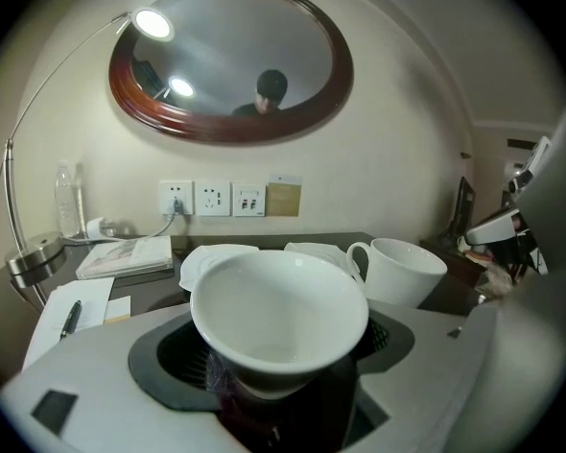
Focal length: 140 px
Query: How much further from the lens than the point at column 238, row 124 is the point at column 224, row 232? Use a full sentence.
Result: Compared with the point at column 238, row 124, the point at column 224, row 232 is farther from the lens by 7.9 centimeters.
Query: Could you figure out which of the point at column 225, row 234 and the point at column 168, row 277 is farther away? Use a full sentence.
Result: Of the pair the point at column 225, row 234 and the point at column 168, row 277, the one farther out is the point at column 225, row 234.
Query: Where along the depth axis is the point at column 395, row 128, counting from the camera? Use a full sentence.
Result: Seen from the camera, the point at column 395, row 128 lies at a depth of 48.2 centimeters.
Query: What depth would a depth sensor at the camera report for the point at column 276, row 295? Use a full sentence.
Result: The camera is separated from the point at column 276, row 295 by 10.9 centimeters.
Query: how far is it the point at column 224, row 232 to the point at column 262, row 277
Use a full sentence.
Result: The real-world distance between the point at column 224, row 232 and the point at column 262, row 277 is approximately 31.1 centimeters.
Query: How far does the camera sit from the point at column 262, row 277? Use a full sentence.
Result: Seen from the camera, the point at column 262, row 277 lies at a depth of 10.4 centimeters.
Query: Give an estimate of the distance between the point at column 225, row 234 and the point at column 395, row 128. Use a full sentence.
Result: The segment joining the point at column 225, row 234 and the point at column 395, row 128 has a length of 81.3 centimeters.
